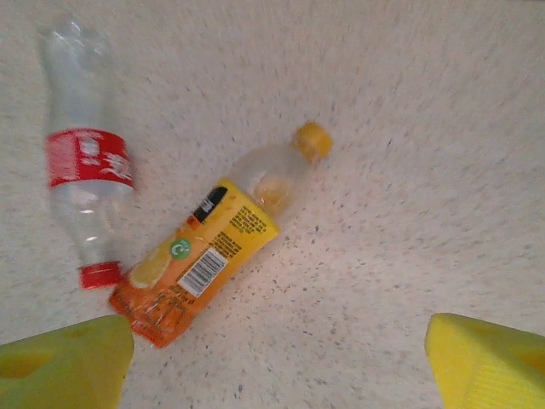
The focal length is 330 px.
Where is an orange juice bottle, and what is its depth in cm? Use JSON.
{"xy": [162, 293], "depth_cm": 22.7}
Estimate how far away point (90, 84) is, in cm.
30.0
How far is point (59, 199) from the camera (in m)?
0.266
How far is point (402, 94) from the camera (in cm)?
31.4
